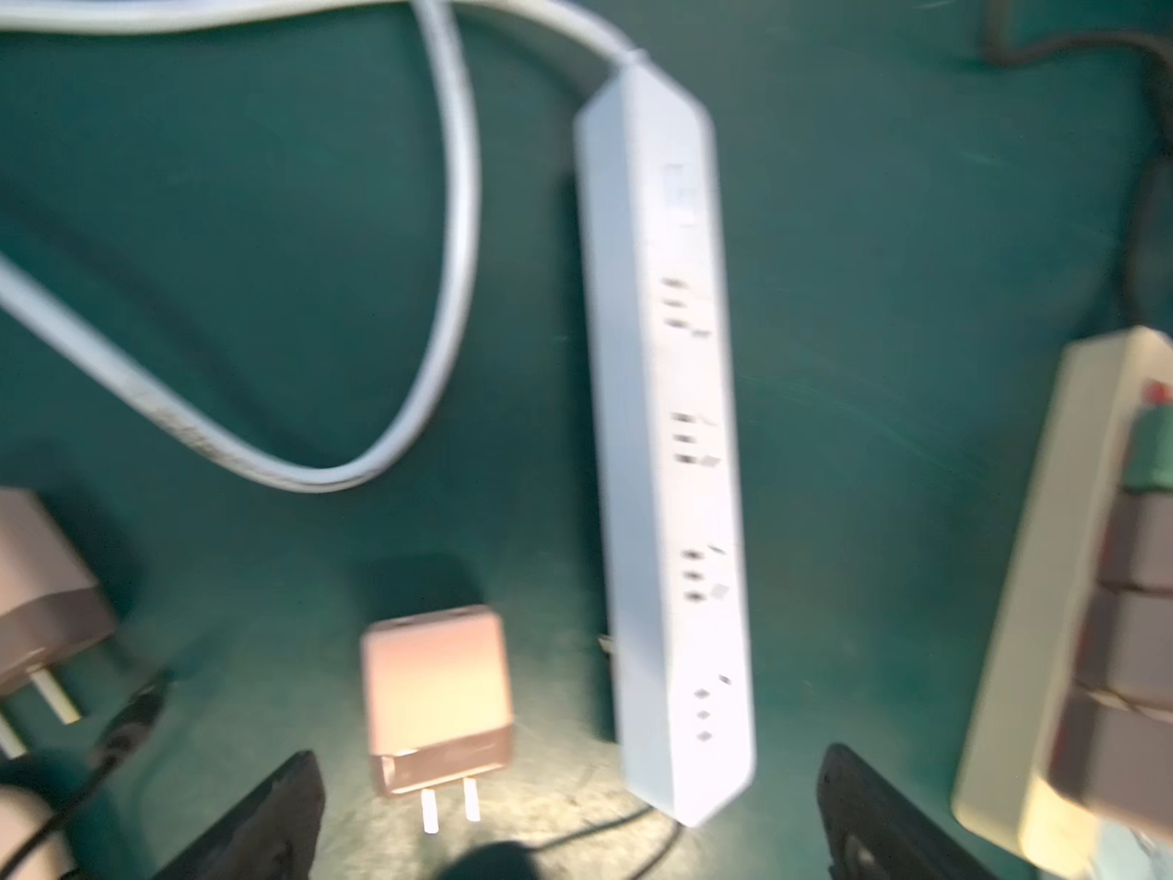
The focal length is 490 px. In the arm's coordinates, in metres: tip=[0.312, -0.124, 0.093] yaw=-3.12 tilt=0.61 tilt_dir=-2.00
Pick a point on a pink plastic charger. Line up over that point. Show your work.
Pink plastic charger: pixel (435, 709)
Spot straight below the gripper: (512, 668)
Error right in the picture: about -0.023 m
Error up in the picture: about -0.009 m
Picture right, in the arm's axes = (cos(yaw), sin(yaw)) = (cos(-3.12), sin(-3.12)) = (-1.000, -0.022)
Picture up, in the arm's axes = (-sin(yaw), cos(yaw)) = (0.022, -1.000)
Move = error right * picture right + error up * picture up = -0.023 * (-1.000, -0.022) + (-0.009) * (0.022, -1.000) = (0.023, 0.010) m
Target = tip + move = (0.312, -0.124) + (0.023, 0.010) = (0.335, -0.114) m
Distance to move = sqrt(0.023^2 + 0.010^2) = 0.025 m
Lined up before moving (within 0.02 m)? 0.025 >= 0.02, so no
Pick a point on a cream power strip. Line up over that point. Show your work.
Cream power strip: pixel (1041, 610)
Spot straight below the gripper: (512, 668)
Error right in the picture: about 0.249 m
Error up in the picture: about 0.003 m
Picture right, in the arm's axes = (cos(yaw), sin(yaw)) = (cos(-3.12), sin(-3.12)) = (-1.000, -0.022)
Picture up, in the arm's axes = (-sin(yaw), cos(yaw)) = (0.022, -1.000)
Move = error right * picture right + error up * picture up = 0.249 * (-1.000, -0.022) + 0.003 * (0.022, -1.000) = (-0.249, -0.008) m
Target = tip + move = (0.312, -0.124) + (-0.249, -0.008) = (0.063, -0.132) m
Distance to move = sqrt((-0.249)^2 + (-0.008)^2) = 0.249 m
Lined up before moving (within 0.02 m)? 0.249 >= 0.02, so no
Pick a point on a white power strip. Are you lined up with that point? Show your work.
White power strip: pixel (665, 496)
Spot straight below the gripper: (512, 668)
Error right in the picture: about 0.047 m
Error up in the picture: about 0.049 m
Picture right, in the arm's axes = (cos(yaw), sin(yaw)) = (cos(-3.12), sin(-3.12)) = (-1.000, -0.022)
Picture up, in the arm's axes = (-sin(yaw), cos(yaw)) = (0.022, -1.000)
Move = error right * picture right + error up * picture up = 0.047 * (-1.000, -0.022) + 0.049 * (0.022, -1.000) = (-0.046, -0.050) m
Target = tip + move = (0.312, -0.124) + (-0.046, -0.050) = (0.266, -0.174) m
Distance to move = sqrt((-0.046)^2 + (-0.050)^2) = 0.068 m
Lined up (within 0.02 m)? 0.068 >= 0.02, so no
